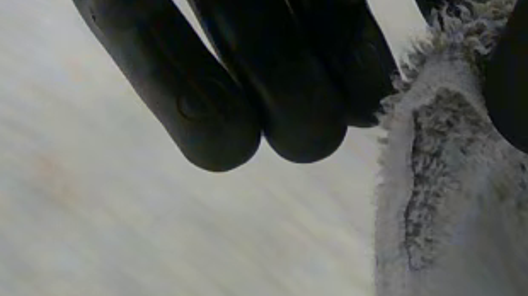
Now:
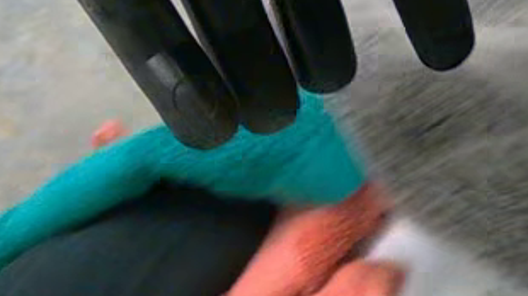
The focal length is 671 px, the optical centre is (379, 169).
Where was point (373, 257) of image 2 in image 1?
out of view
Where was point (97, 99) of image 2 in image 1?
out of view
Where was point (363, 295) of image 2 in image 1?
out of view
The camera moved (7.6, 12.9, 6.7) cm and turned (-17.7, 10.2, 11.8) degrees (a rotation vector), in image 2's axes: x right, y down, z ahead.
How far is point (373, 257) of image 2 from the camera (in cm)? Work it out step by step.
Same point in image 1: out of view, so can't triangulate
Estimated depth ≈ 21.6 cm
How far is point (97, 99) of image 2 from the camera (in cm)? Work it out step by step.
Same point in image 1: out of view, so can't triangulate
Estimated depth ≈ 59.6 cm
